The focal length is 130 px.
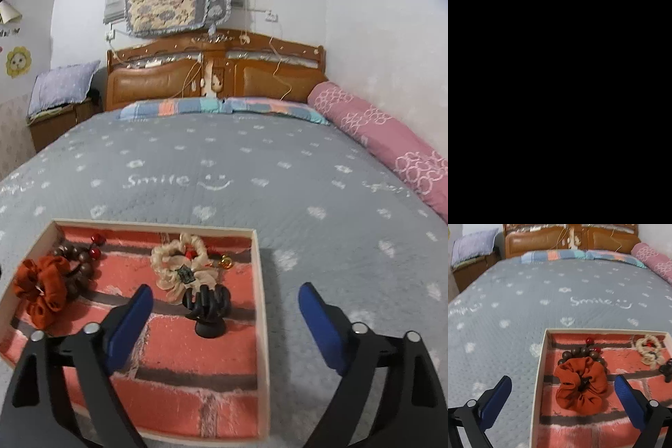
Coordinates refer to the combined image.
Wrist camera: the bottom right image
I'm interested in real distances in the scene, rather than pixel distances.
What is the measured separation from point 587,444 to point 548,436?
63 millimetres

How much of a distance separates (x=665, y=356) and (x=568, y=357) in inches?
10.01

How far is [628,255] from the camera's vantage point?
116.4 cm

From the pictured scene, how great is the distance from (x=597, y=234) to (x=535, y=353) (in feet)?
5.373

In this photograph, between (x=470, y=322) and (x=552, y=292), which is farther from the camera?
(x=552, y=292)

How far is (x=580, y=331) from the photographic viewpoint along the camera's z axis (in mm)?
280

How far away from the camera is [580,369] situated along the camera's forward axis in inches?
7.58

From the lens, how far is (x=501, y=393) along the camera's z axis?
0.087 metres

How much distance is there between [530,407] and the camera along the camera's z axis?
0.636ft

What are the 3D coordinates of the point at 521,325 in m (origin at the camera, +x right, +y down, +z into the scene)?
(-0.110, -0.029, 0.355)

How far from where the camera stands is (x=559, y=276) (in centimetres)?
64.9

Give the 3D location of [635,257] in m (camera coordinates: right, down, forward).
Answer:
(0.879, -0.943, 1.108)

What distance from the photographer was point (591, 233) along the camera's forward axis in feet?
3.820

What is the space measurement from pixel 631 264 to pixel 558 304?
3.675ft

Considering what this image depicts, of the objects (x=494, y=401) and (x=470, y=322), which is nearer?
(x=494, y=401)

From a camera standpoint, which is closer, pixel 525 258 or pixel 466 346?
pixel 466 346

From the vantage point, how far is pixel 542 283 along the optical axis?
0.588m
